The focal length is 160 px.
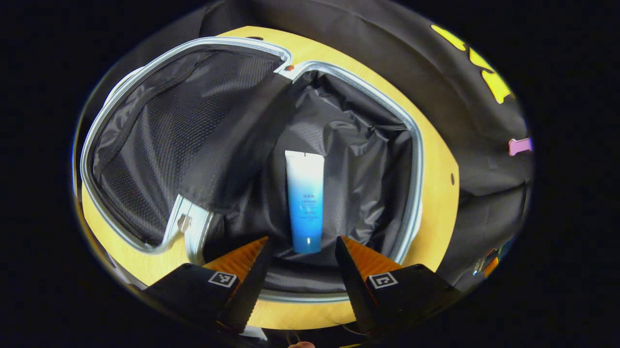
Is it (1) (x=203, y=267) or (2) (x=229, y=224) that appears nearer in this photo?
(1) (x=203, y=267)

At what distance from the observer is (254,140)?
0.119 m

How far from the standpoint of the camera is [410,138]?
0.644 feet

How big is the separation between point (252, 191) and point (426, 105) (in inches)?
21.92

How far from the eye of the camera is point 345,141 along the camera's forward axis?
0.684 feet

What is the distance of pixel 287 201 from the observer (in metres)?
0.165

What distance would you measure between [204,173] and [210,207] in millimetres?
26

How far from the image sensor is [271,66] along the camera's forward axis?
15.3cm

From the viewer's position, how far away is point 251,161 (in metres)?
0.130

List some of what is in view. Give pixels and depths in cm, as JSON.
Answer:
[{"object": "open suitcase", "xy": [416, 159], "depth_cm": 17.9}]

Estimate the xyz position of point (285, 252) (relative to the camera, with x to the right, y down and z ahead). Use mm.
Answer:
(-28, 103, 158)

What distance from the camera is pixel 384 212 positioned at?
0.199 m

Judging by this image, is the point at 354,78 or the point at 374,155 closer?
the point at 354,78

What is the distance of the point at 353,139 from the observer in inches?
8.44

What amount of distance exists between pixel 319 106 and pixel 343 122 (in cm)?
4.4

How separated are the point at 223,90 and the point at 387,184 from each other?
26.7 cm

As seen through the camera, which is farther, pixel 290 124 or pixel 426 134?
pixel 426 134

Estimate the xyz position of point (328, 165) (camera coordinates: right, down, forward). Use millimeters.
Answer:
(24, -15, 195)
